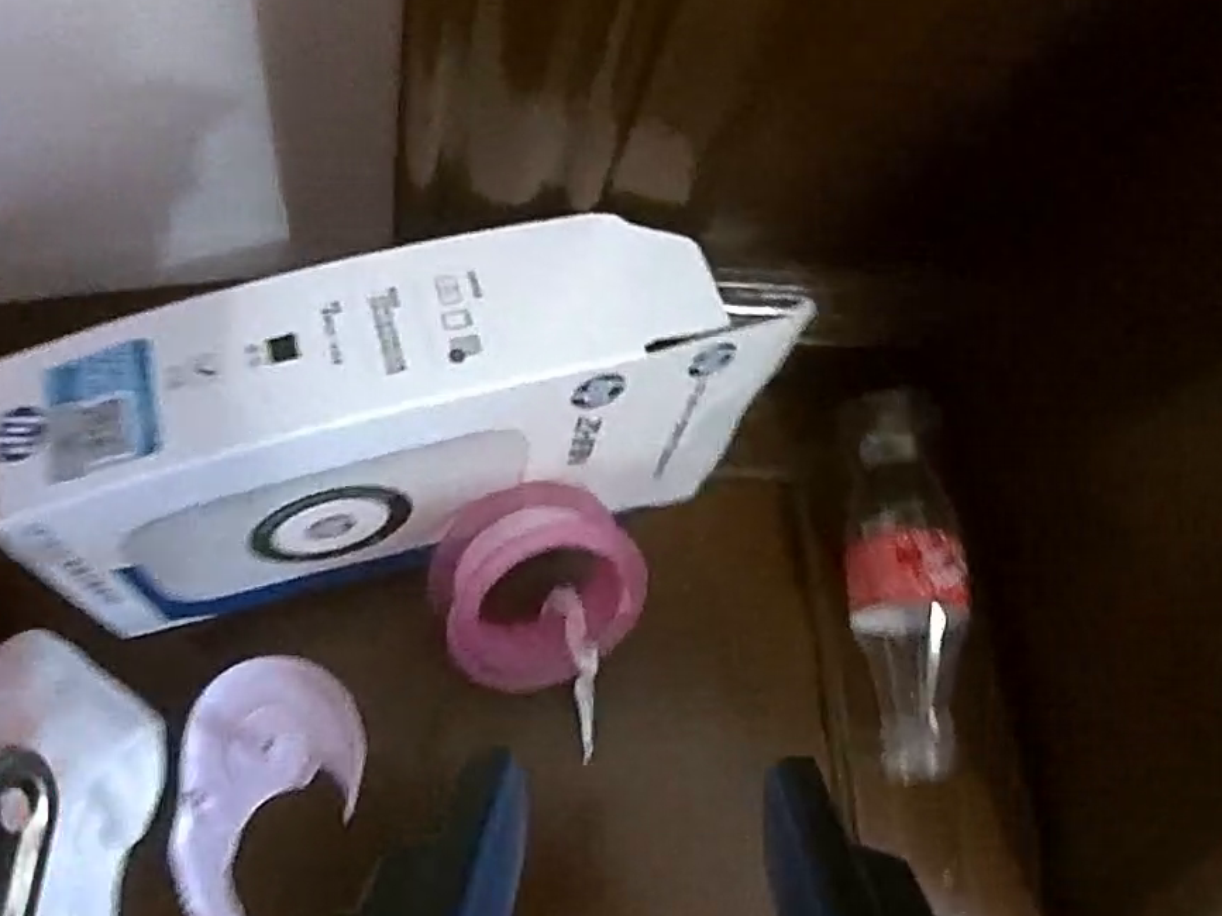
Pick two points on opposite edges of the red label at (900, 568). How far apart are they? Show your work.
Actual size ≈ 3.1 cm
Endpoints: (846, 568), (966, 568)
Size in pixels = 966 − 846 = 120 px
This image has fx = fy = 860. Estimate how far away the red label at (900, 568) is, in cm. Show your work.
Depth = focal length × actual size ÷ size in pixels = 860 × 3.1 ÷ 120 = 22.2 cm
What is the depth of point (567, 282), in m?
0.158
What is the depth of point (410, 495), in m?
0.173
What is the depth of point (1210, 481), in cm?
16.2
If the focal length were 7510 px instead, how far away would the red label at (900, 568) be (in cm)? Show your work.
Depth = focal length × actual size ÷ size in pixels = 7510 × 3.1 ÷ 120 = 194.0 cm
